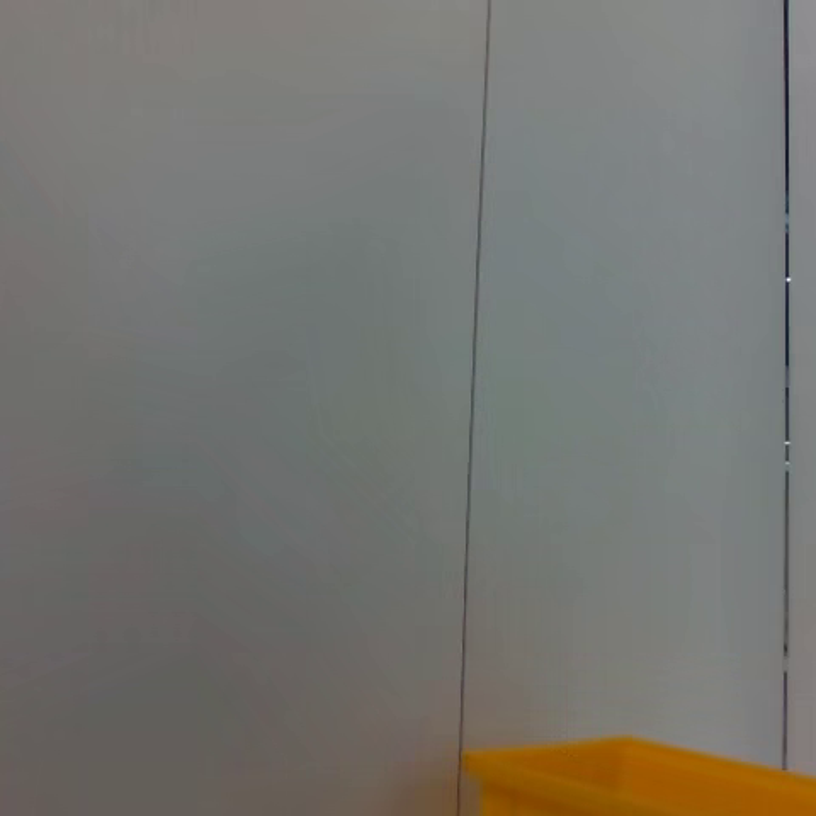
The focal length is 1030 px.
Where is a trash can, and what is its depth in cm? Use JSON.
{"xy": [646, 781], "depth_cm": 61.9}
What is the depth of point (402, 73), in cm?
62.5
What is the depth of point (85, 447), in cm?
47.7
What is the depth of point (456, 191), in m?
0.65
